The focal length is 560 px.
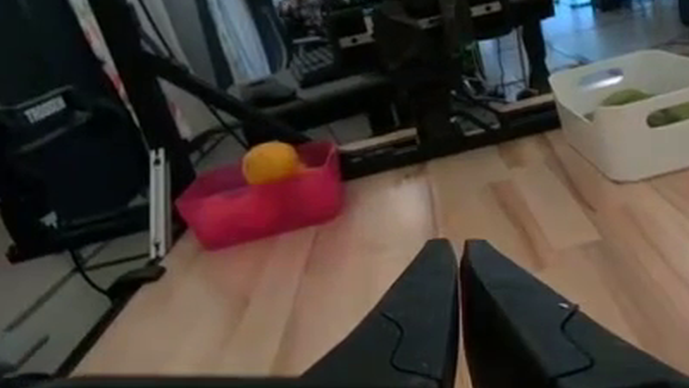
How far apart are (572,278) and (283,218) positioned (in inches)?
13.79

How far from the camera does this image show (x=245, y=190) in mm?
651

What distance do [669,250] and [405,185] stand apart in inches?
13.44

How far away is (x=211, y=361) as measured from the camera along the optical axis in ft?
1.524

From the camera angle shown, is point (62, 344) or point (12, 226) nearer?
point (62, 344)

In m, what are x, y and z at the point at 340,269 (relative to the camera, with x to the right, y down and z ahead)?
(-0.002, 0.071, 0.539)

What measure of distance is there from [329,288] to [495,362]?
1.449 ft

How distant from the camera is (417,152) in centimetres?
75.4

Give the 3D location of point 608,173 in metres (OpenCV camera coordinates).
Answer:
(0.264, -0.020, 0.533)

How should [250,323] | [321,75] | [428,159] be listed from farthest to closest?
[321,75] > [428,159] > [250,323]

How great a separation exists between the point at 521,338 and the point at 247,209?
0.608m

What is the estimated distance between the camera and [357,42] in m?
0.582

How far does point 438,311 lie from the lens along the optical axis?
74 mm

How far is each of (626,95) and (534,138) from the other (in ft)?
0.411

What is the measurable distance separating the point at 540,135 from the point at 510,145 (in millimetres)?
43

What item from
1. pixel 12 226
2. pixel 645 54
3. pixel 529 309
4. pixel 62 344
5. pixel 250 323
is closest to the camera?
pixel 529 309

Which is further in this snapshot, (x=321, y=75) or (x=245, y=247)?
(x=321, y=75)

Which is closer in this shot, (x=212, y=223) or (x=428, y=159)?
(x=212, y=223)

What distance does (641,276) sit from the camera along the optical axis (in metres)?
0.386

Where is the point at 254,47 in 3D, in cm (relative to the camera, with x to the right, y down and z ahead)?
(-78.4, -129.7, 501.0)

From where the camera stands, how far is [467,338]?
9.3 cm

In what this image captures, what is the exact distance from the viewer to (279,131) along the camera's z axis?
824mm

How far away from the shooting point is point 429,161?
29.47 inches
